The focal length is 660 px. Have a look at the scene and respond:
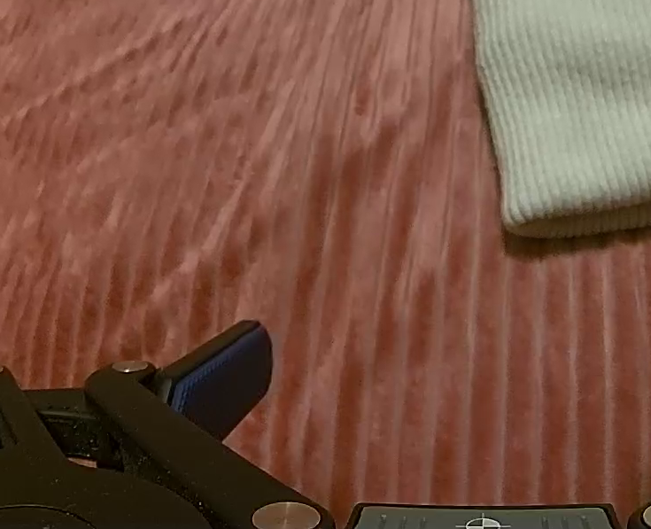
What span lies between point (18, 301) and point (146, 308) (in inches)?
3.19

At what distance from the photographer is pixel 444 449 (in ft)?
0.737

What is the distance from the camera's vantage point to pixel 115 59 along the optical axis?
369 mm

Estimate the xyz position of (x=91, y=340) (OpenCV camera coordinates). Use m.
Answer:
(-0.110, 0.037, 0.295)

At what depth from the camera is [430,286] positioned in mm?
249

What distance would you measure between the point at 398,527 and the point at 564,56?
0.700ft

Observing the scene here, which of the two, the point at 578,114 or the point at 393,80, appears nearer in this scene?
the point at 578,114

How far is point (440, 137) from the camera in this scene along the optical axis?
272 millimetres

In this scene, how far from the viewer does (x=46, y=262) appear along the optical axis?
0.318 meters

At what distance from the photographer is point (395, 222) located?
0.865 ft

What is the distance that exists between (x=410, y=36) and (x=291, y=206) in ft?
0.330

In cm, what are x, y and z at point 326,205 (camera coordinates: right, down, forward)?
(0.0, -2.4, 27.5)

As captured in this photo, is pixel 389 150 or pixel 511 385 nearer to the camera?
pixel 511 385

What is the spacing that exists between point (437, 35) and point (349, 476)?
198 mm

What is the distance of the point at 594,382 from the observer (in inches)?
8.48

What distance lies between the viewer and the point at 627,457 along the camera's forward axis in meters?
0.202

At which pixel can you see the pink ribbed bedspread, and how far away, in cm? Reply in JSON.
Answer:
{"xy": [169, 42], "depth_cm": 36.2}

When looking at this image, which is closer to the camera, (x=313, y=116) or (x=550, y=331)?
(x=550, y=331)
